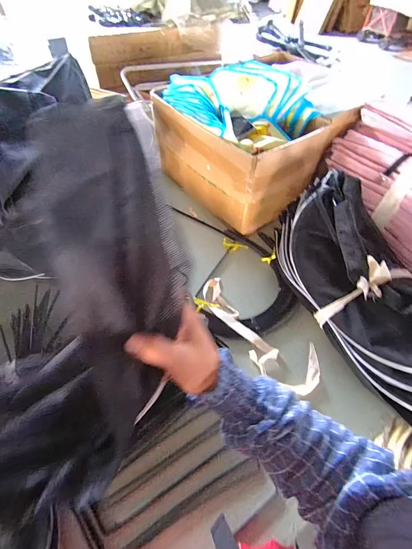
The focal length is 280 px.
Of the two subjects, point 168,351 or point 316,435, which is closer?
point 168,351

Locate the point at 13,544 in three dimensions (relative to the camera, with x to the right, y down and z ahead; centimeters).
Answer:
(-33.0, 46.2, 47.9)

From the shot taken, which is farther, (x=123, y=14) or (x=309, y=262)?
(x=123, y=14)

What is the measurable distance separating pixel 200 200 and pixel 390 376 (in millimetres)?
823

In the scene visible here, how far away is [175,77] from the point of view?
36.27 inches

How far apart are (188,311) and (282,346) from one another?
52.9cm

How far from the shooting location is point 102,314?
9.86 inches

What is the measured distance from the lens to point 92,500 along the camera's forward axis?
53.5 cm

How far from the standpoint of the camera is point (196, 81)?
0.82 metres

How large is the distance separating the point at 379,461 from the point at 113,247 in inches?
13.66

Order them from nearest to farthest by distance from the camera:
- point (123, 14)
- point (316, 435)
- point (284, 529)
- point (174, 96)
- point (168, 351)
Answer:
point (168, 351) < point (316, 435) < point (284, 529) < point (174, 96) < point (123, 14)

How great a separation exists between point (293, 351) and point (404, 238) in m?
0.48

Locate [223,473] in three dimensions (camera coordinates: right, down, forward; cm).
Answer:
(3.7, 41.7, 58.5)

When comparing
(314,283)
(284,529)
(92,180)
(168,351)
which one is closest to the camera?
(92,180)

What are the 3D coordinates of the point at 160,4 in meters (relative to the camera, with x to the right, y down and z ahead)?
(-0.236, -1.390, 1.436)

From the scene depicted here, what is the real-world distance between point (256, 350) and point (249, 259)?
32.7cm

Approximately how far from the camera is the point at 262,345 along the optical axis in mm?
747

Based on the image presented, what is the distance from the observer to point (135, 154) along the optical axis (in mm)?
242

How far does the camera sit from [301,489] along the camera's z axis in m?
0.30

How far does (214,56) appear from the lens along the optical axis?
1.59 m

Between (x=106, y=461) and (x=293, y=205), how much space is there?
81.1 cm

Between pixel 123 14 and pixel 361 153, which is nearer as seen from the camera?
pixel 361 153

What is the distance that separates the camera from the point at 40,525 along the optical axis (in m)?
0.49
